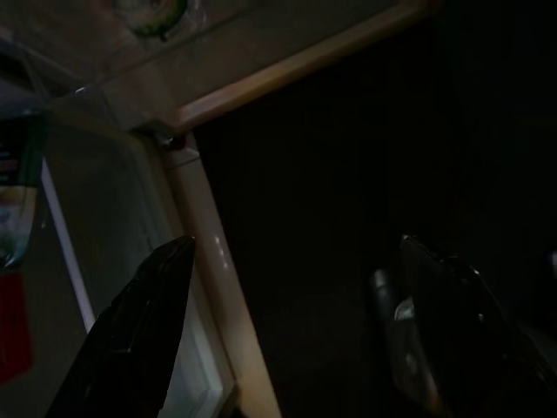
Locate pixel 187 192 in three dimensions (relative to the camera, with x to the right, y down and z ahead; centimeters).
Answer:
(-17.1, -2.7, 63.6)

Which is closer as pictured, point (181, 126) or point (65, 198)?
point (65, 198)

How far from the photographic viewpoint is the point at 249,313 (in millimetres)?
637

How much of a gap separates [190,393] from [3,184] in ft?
1.24

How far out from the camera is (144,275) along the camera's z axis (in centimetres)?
8.3

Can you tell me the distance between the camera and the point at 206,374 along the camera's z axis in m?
0.57

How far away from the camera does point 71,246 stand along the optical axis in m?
0.37

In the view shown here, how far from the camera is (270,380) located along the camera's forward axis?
0.63 metres

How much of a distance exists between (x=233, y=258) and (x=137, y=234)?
183 millimetres

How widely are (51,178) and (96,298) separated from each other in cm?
13.5

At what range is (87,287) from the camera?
14.64 inches

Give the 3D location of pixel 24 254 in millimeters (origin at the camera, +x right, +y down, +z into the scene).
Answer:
(-264, 48, 359)

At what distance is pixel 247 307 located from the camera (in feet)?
2.09

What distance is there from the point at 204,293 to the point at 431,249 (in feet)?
1.88

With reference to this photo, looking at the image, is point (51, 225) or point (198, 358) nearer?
point (51, 225)

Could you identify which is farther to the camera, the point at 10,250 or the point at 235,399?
the point at 235,399

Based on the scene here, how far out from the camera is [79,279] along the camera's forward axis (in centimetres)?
36.9

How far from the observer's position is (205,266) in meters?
0.64

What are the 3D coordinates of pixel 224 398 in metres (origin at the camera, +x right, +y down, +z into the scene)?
(-0.091, 0.296, 0.546)

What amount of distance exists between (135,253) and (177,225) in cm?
11.5

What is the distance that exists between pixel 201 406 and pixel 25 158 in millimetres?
401
